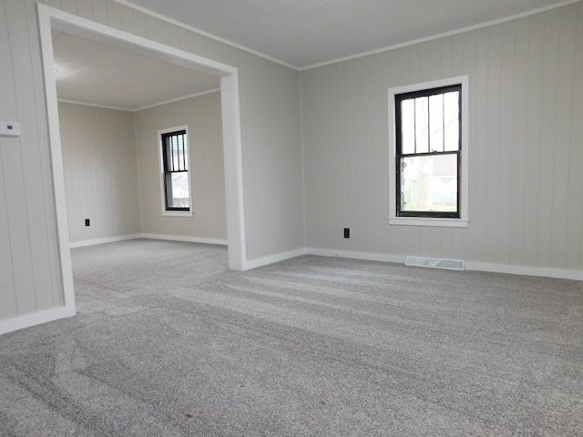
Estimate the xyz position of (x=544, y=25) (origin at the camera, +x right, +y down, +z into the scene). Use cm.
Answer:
(239, -183, 368)

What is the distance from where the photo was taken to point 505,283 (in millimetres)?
3643

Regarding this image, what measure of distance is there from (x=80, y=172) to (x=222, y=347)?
6027 millimetres

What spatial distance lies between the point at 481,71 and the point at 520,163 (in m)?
1.04

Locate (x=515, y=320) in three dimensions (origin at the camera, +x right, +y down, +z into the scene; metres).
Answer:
(1.56, 0.71, 2.71)

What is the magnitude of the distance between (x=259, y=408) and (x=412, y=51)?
416 cm

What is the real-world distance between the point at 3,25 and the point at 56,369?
2262mm

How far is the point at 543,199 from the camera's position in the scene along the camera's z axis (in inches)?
150

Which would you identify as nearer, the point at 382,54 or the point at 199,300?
the point at 199,300

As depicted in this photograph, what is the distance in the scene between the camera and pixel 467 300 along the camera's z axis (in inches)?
124

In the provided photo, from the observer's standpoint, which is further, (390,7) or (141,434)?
(390,7)

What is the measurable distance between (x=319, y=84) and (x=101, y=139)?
4.51 metres

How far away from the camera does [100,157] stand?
7344 millimetres

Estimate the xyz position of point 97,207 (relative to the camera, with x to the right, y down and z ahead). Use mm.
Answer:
(-3623, -213, 7277)

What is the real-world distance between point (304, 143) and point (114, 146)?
4217mm

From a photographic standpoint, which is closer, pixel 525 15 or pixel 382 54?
pixel 525 15

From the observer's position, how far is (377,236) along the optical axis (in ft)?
16.0

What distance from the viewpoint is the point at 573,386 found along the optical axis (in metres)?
1.82

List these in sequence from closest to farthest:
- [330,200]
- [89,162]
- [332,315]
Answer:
[332,315], [330,200], [89,162]

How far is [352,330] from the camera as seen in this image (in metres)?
2.59

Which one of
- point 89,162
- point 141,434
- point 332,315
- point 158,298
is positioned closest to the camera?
point 141,434

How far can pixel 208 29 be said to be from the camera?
3.92 m

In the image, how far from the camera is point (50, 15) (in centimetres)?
282
